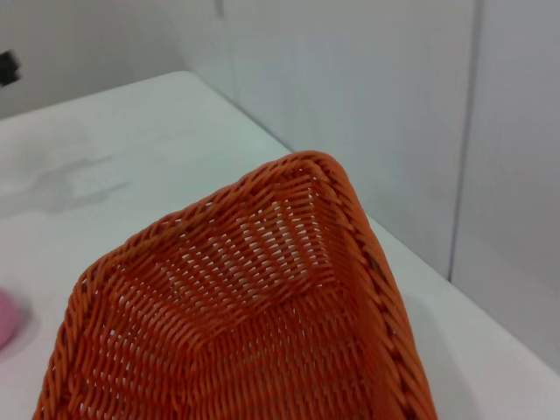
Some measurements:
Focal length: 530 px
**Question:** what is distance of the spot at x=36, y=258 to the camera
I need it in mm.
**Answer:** roughly 520 millimeters

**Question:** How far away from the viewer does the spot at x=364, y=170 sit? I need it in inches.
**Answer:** roughly 19.0 inches

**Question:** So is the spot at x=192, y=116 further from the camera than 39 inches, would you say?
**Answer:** no

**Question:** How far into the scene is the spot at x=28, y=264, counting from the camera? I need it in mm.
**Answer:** roughly 514 millimeters

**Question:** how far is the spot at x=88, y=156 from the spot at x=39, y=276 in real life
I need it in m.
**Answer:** roughly 0.218 meters

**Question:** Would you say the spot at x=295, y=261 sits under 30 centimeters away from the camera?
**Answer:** no

